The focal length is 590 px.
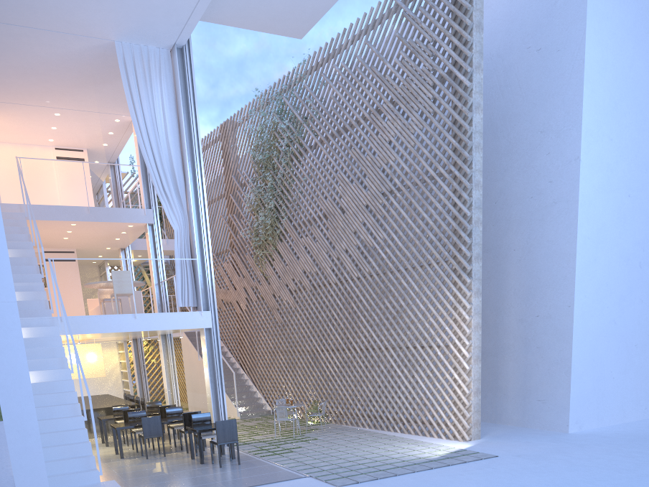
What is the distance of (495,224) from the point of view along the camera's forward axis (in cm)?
687

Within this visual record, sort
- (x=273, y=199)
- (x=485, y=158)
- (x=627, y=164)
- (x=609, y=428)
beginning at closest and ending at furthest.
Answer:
1. (x=609, y=428)
2. (x=627, y=164)
3. (x=485, y=158)
4. (x=273, y=199)

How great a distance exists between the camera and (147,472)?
4.85 m

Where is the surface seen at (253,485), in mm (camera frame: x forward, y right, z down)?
(4155, -538, 1715)

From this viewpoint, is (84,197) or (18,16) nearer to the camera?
(18,16)

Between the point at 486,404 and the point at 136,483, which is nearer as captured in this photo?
the point at 136,483

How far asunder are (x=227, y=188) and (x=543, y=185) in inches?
192

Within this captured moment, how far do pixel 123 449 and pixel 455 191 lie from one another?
13.9 feet

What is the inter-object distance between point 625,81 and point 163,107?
13.9 ft

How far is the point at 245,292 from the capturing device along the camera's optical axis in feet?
30.1

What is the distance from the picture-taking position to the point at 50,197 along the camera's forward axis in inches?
342

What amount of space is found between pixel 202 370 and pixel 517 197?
5.13 metres

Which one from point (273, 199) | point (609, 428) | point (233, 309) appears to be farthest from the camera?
point (233, 309)

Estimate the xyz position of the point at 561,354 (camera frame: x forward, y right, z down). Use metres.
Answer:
(5.89, 2.32, 1.03)

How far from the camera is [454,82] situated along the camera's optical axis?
6.06 meters

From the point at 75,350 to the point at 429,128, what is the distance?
12.3 ft

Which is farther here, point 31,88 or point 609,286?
point 31,88

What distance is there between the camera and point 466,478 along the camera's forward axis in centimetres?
407

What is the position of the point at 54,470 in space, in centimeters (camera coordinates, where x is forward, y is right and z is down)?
(400, -197, 154)

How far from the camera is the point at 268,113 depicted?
8756mm

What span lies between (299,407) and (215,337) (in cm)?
227

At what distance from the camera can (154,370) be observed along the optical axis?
11422 millimetres

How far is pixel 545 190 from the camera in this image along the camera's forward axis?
6.33 m
